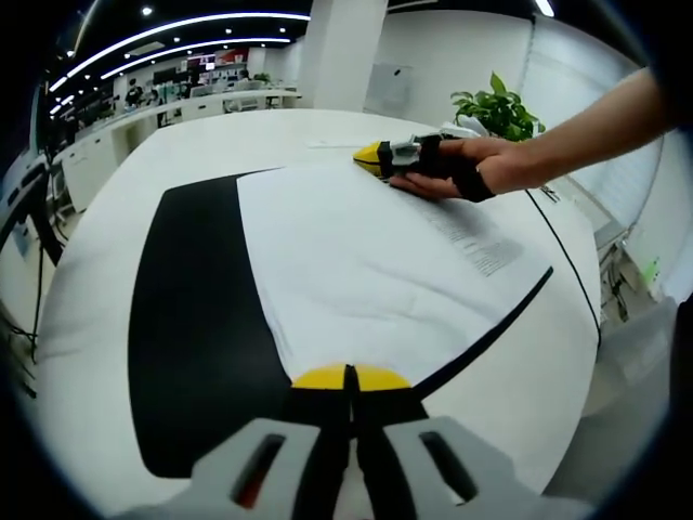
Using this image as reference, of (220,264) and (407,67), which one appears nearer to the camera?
(220,264)

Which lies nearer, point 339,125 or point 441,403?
point 441,403

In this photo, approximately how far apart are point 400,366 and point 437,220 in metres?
0.185

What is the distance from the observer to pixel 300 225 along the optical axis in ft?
0.690

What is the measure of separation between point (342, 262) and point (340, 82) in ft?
9.655

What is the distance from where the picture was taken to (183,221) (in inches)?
7.53

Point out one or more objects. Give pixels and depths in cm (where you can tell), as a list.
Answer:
- potted plant [499, 108]: 57.3 cm
- printed page [476, 238]: 24.2 cm
- white desk [96, 271]
- folder [195, 326]: 12.1 cm
- blank page [347, 260]: 18.5 cm

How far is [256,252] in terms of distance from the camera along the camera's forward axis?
17.6 cm

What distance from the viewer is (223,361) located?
0.111 metres

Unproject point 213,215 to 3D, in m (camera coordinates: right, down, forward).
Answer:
(-0.141, -0.047, 0.206)

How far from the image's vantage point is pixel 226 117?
621 mm

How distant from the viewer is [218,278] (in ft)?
0.500

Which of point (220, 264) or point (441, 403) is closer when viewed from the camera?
point (441, 403)

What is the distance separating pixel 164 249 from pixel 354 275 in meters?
0.177

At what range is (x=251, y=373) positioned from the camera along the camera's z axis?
0.111 metres

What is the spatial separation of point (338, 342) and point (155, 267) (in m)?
0.168

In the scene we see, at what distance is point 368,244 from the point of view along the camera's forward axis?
0.204 meters

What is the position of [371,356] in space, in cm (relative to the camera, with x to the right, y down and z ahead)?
(1.4, 5.8, 12.8)
